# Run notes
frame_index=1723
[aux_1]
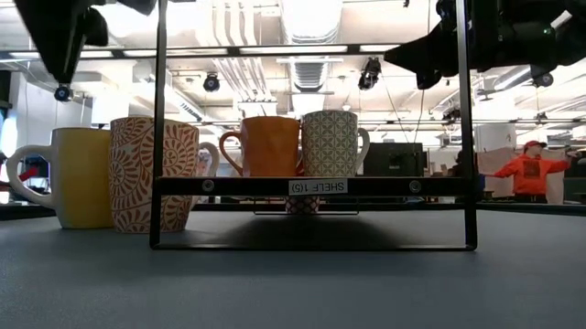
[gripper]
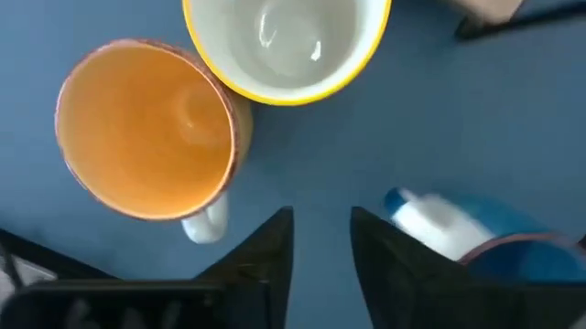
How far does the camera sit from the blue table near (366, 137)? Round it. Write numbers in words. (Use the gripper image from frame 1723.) twenty-two centimetres
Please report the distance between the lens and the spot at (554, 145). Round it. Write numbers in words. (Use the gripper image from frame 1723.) twenty-two centimetres
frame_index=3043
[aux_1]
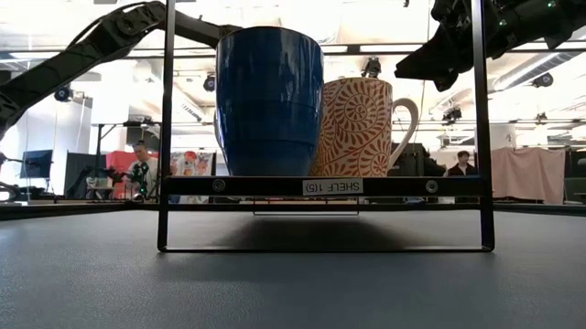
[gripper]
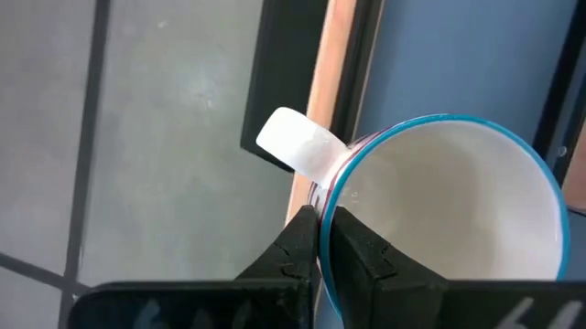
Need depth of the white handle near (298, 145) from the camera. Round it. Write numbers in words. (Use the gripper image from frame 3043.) ten centimetres
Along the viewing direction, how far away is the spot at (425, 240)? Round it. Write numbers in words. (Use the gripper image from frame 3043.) fourteen centimetres
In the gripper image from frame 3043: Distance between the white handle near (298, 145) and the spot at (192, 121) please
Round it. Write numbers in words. sixty-nine centimetres
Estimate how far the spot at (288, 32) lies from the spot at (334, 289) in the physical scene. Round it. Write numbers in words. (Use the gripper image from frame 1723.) twenty-one centimetres
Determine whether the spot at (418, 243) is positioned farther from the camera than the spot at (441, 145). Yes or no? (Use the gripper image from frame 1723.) no
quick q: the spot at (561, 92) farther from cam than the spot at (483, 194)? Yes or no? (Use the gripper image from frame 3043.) yes
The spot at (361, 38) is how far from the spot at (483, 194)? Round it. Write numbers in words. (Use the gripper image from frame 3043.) sixteen centimetres
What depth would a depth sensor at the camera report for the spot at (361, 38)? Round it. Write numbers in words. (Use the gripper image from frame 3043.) twenty-four centimetres
